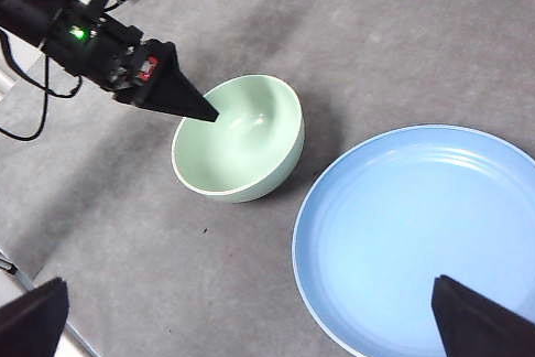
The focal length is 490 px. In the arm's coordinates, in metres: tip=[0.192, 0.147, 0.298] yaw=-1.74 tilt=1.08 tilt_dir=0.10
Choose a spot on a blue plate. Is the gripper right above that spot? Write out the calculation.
Blue plate: at (423, 203)
Going straight down, the gripper lands: below the image
Offset right in the image ≈ 0.030 m
Offset up in the image ≈ 0.174 m
Image right, in the arm's axes = (cos(yaw), sin(yaw)) = (cos(-1.74), sin(-1.74)) = (-0.168, -0.986)
Image up, in the arm's axes = (-sin(yaw), cos(yaw)) = (0.986, -0.168)
Move = offset right * image right + offset up * image up = 0.030 * (-0.168, -0.986) + 0.174 * (0.986, -0.168) = (0.167, -0.059) m
Target = tip + move = (0.192, 0.147) + (0.167, -0.059) = (0.359, 0.088) m
Length of the move = sqrt(0.167^2 + (-0.059)^2) = 0.177 m
Lined up (within 0.02 m)? 0.177 >= 0.02, so no
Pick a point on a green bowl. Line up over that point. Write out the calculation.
Green bowl: at (232, 159)
Going straight down, the gripper lands: below the image
Offset right in the image ≈ -0.140 m
Offset up in the image ≈ 0.269 m
Image right, in the arm's axes = (cos(yaw), sin(yaw)) = (cos(-1.74), sin(-1.74)) = (-0.168, -0.986)
Image up, in the arm's axes = (-sin(yaw), cos(yaw)) = (0.986, -0.168)
Move = offset right * image right + offset up * image up = -0.140 * (-0.168, -0.986) + 0.269 * (0.986, -0.168) = (0.289, 0.093) m
Target = tip + move = (0.192, 0.147) + (0.289, 0.093) = (0.481, 0.240) m
Length of the move = sqrt(0.289^2 + 0.093^2) = 0.304 m
Lined up already (within 0.02 m)? 0.304 >= 0.02, so no
